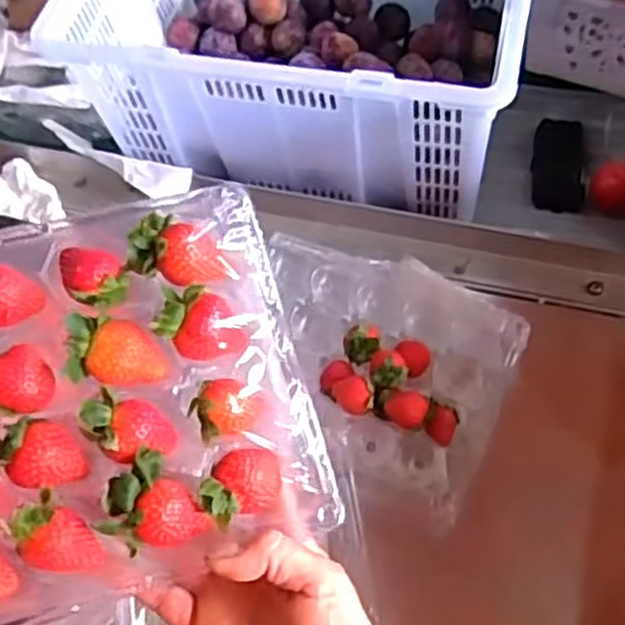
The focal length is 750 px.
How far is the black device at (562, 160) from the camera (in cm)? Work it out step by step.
Edges: (562, 119), (555, 213)
True size ~ 9.5 cm
Apparent size = sqrt((562 - 555)**2 + (213 - 119)**2) = 94 px
Depth = focal length * true size / apparent size = 750 * 9.5 / 94 = 75.8 cm
